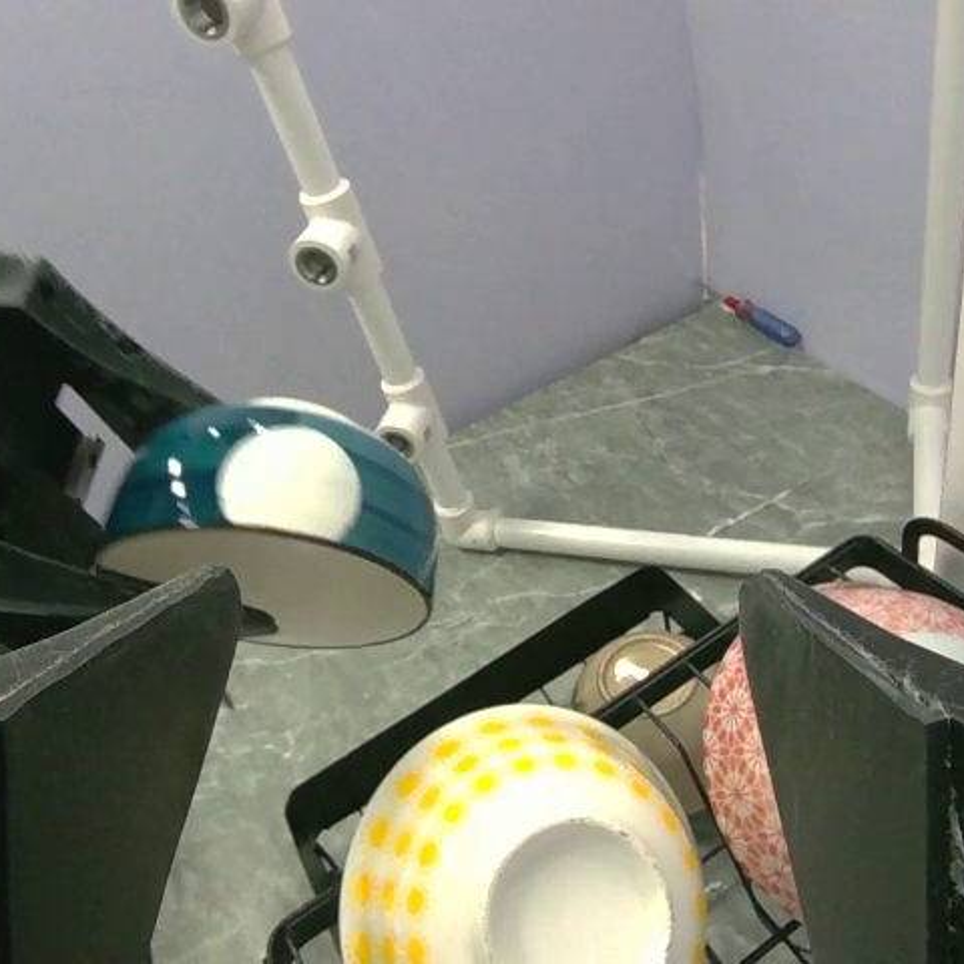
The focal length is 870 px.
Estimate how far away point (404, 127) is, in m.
0.73
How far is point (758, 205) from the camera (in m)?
0.84
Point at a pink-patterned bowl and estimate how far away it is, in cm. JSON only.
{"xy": [740, 814], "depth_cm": 26.7}
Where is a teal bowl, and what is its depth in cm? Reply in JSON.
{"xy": [266, 491], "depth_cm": 25.8}
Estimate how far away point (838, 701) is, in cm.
10.4
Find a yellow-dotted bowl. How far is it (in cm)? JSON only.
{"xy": [521, 858], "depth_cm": 23.2}
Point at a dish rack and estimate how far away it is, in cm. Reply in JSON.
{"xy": [645, 601], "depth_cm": 60.8}
